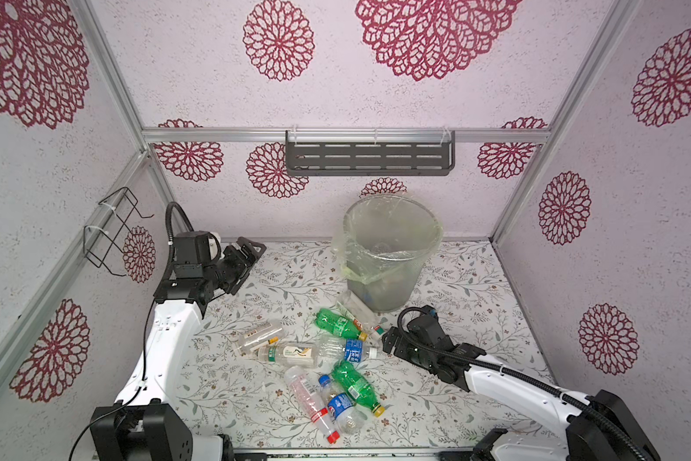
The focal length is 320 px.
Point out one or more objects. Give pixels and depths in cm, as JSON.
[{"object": "green plastic bin liner", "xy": [379, 238], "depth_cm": 99.1}, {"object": "silver mesh waste bin", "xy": [389, 244], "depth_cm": 101.4}, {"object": "clear bottle red cap", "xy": [305, 387], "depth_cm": 82.7}]
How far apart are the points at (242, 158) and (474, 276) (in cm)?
87.0
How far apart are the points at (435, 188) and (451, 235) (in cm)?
23.8
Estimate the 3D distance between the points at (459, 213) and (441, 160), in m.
0.31
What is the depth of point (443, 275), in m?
1.13
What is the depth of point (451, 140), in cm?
92.8
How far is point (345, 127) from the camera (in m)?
0.94
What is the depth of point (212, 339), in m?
0.97
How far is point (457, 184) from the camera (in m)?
1.11
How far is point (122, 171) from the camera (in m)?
0.89
